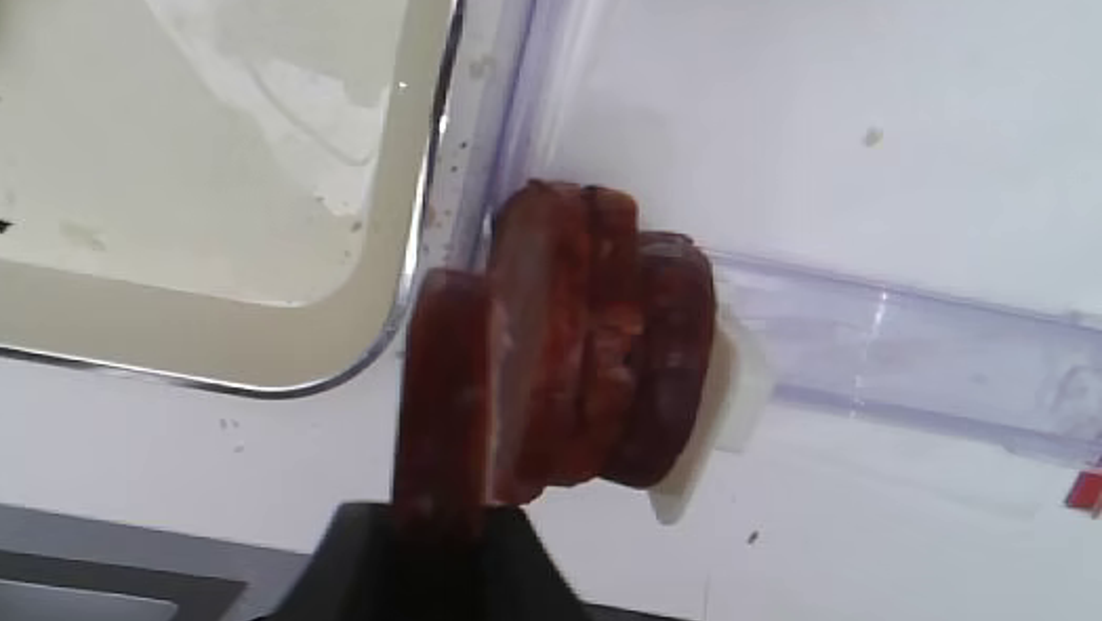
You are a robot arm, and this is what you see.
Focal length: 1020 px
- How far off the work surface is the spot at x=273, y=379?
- It's 2.4 centimetres up.
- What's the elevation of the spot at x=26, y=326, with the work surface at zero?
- It's 2.0 centimetres up.
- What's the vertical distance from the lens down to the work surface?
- It's 21.6 centimetres up.
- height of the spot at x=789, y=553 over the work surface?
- It's 0.0 centimetres up.
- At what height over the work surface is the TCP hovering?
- I'd estimate 12.3 centimetres.
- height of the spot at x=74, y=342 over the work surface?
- Its height is 2.2 centimetres.
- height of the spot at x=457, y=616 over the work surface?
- It's 13.4 centimetres up.
